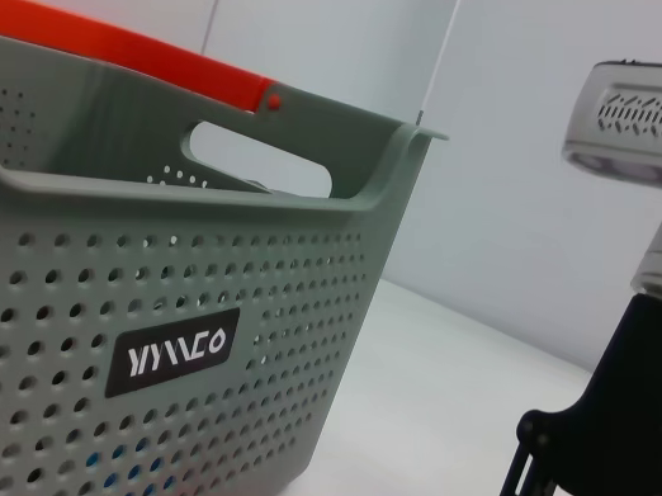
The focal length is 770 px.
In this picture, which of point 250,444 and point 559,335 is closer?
point 250,444

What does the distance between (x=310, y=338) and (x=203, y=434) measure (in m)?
0.068

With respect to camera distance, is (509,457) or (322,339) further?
(509,457)

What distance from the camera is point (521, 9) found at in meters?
0.841

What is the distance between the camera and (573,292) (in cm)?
84.1

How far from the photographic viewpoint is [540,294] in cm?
85.6

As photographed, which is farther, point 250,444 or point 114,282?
point 250,444

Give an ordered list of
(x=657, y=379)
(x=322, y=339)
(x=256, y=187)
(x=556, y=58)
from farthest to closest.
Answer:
(x=556, y=58) → (x=256, y=187) → (x=322, y=339) → (x=657, y=379)

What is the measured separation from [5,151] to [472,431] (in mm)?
364

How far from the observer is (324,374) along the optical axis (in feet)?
1.200

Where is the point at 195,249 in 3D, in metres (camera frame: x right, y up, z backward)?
(-0.042, 0.000, -0.242)

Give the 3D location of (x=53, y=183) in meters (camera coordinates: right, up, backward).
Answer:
(-0.066, 0.016, -0.184)

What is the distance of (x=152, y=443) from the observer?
0.854 feet

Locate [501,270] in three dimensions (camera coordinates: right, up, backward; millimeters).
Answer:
(191, -26, -874)

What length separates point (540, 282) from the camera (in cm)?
85.5

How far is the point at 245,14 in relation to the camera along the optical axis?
1.964 feet

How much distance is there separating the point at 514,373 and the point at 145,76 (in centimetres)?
43.9

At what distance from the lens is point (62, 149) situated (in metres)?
0.492

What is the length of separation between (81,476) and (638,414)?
0.669ft

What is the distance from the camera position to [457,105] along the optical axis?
88.1 cm

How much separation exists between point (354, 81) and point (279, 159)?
10.8 cm

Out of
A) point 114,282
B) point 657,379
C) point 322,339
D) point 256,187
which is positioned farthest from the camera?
point 256,187

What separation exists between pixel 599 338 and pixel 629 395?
0.554 metres
